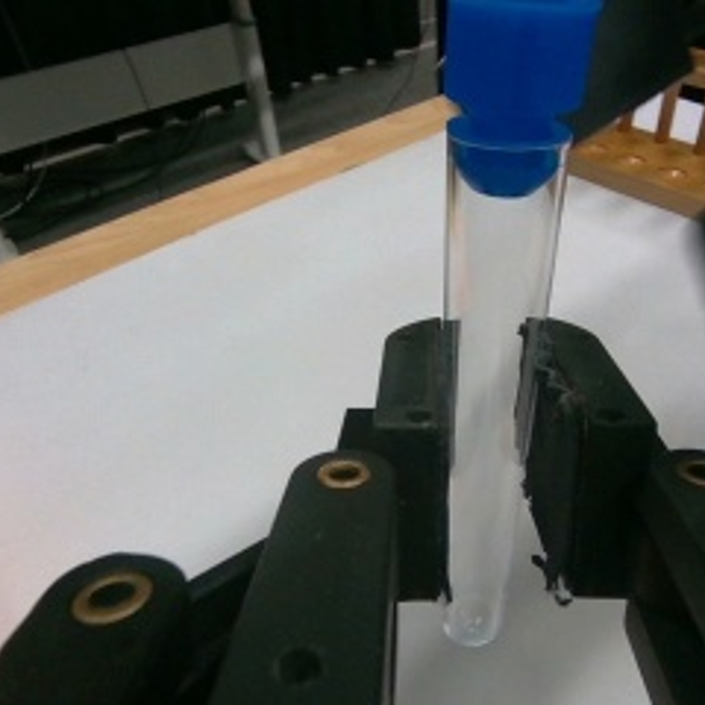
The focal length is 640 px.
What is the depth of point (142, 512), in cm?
24.9
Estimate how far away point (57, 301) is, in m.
0.36
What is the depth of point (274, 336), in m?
0.33
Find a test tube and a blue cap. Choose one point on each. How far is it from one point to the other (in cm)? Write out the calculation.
Test tube: at (506, 174), depth ≈ 6.2 cm
Blue cap: at (518, 39), depth ≈ 5.4 cm
Difference in the image plane ≈ 0.9 cm
Depth difference = 6.2 - 5.4 = 0.8 cm
Straight-line distance = √(difference in the image plane² + depth difference²) = √(0.9² + 0.8²) = 1.2 cm
